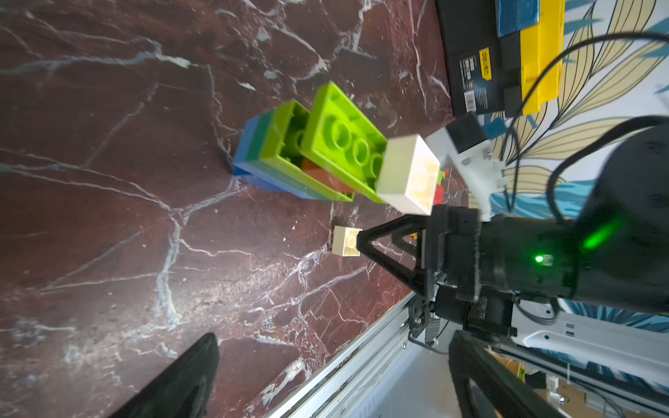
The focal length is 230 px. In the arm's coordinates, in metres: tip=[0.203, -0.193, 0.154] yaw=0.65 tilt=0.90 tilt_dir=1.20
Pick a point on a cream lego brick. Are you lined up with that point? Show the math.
Cream lego brick: pixel (409, 169)
Where the gripper would land if it went straight down: (209, 269)
Offset right in the image: about 0.046 m
Offset up in the image: about 0.068 m
Image right, in the arm's axes = (cos(yaw), sin(yaw)) = (cos(0.65), sin(0.65)) = (0.796, 0.605)
Image up, in the arm's axes = (-sin(yaw), cos(yaw)) = (-0.605, 0.796)
Move = offset right * image right + offset up * image up = 0.046 * (0.796, 0.605) + 0.068 * (-0.605, 0.796) = (-0.005, 0.082) m
Goal = tip + move = (0.203, -0.193) + (-0.005, 0.082) = (0.198, -0.111) m
Length of the move = sqrt((-0.005)^2 + 0.082^2) = 0.082 m
Lined up (within 0.02 m)? 0.082 >= 0.02, so no
